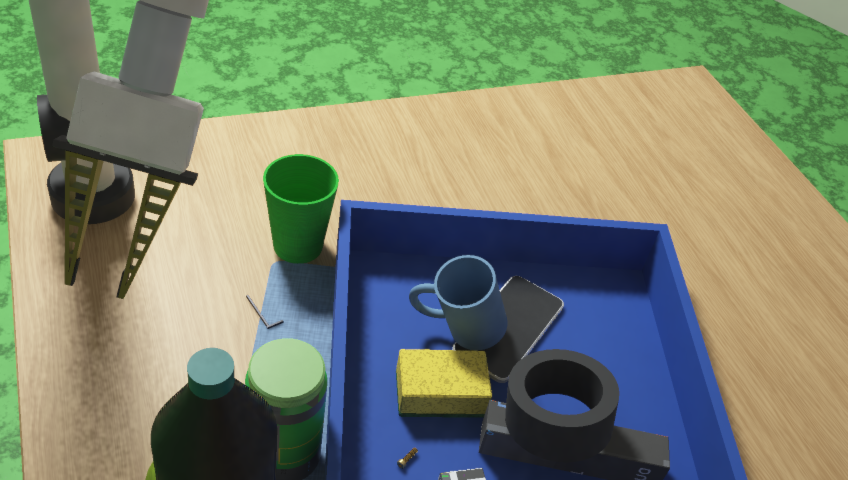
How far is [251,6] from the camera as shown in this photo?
2706 millimetres

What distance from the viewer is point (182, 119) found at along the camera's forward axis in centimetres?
68.0

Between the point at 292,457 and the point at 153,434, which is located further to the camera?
the point at 292,457

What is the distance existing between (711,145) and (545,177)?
0.953ft

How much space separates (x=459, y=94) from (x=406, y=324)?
1.528 ft

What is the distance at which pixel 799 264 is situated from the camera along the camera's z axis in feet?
3.902

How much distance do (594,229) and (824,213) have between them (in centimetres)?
41.1

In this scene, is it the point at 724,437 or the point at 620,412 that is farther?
the point at 620,412

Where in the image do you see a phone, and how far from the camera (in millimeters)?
[522, 325], 1036 millimeters

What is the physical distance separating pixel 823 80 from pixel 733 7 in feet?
1.454

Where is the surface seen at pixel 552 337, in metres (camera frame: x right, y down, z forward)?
(0.150, 0.113, 1.040)

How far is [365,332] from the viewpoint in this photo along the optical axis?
1.008m

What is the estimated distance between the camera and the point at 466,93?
136.1cm

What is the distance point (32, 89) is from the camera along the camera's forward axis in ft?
7.543

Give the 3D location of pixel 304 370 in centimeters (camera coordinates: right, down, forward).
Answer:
(-10.5, 11.5, 78.8)

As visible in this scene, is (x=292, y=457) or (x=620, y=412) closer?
(x=292, y=457)

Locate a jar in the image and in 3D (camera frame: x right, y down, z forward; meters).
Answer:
[292, 401], at (-0.113, 0.139, 0.768)

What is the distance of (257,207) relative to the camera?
3.705ft

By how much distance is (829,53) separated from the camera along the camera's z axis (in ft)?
9.741
